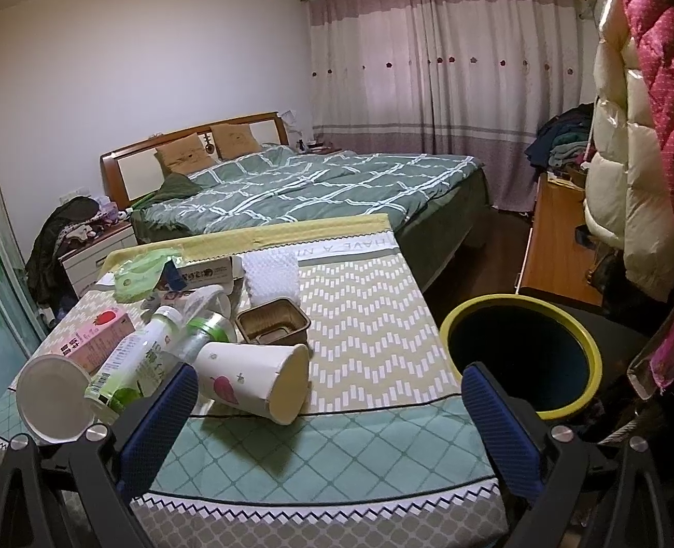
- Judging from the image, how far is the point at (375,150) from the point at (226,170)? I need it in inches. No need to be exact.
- roughly 67 in
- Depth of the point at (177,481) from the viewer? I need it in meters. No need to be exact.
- roughly 0.19 m
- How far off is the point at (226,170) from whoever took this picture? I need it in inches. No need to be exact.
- roughly 90 in
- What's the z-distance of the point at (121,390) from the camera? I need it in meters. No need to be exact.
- roughly 0.22 m
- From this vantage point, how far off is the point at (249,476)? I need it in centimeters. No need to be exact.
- roughly 20 cm
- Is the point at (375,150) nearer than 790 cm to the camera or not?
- yep
